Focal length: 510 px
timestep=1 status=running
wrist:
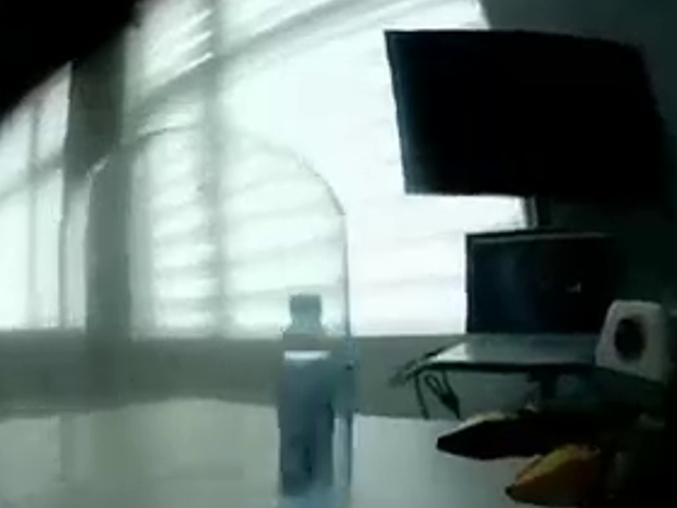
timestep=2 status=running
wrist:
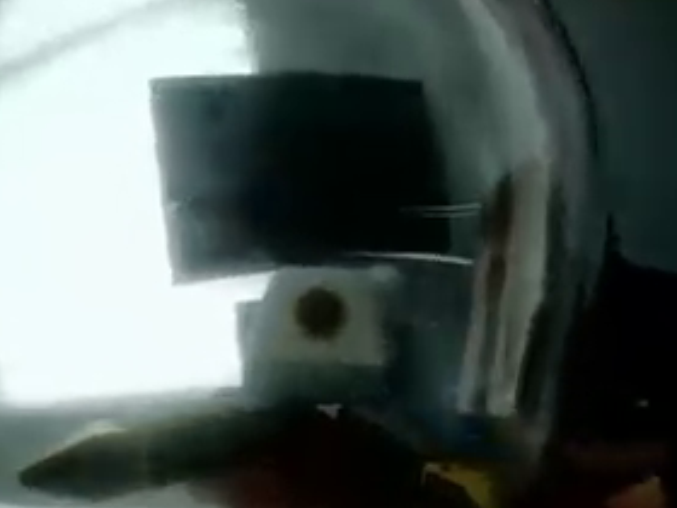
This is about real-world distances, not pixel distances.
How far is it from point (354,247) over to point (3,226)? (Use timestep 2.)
3.7 ft.

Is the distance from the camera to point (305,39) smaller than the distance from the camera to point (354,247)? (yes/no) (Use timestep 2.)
No.

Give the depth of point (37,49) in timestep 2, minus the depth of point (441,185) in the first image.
1.4 ft.

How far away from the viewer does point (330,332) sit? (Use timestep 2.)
0.8 ft.

